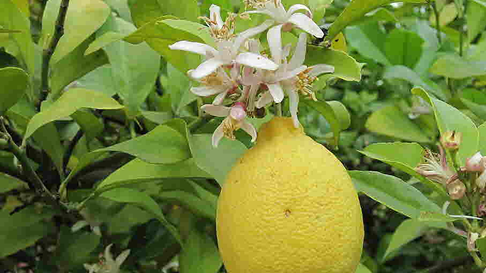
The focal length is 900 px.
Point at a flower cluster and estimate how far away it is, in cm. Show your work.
Position in the image: (252, 66)
Endpoints: (212, 142), (301, 5)
Apparent size = √((301 − 212)² + (142 − 5)²) = 163 px
True size ≈ 7.3 cm
Depth = focal length × true size / apparent size = 900 × 7.3 / 163 = 40.3 cm
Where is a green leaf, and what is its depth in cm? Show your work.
Position in the image: (131, 65)
Endpoints: (117, 17), (139, 110)
Apparent size = √((139 − 117)² + (110 − 17)²) = 96 px
True size ≈ 5.9 cm
Depth = focal length × true size / apparent size = 900 × 5.9 / 96 = 55.3 cm
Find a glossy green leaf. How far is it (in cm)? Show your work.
Position in the image: (70, 106)
Endpoints: (27, 126), (111, 98)
Apparent size = √((111 − 27)² + (126 − 98)²) = 89 px
True size ≈ 4.6 cm
Depth = focal length × true size / apparent size = 900 × 4.6 / 89 = 46.5 cm
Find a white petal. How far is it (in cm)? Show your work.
Position in the image: (194, 48)
Endpoints: (169, 45), (216, 51)
Apparent size = √((216 − 169)² + (51 − 45)²) = 47 px
True size ≈ 2.1 cm
Depth = focal length × true size / apparent size = 900 × 2.1 / 47 = 40.2 cm
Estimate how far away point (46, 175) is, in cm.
59.7
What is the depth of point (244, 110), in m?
0.41
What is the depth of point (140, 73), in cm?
56.1
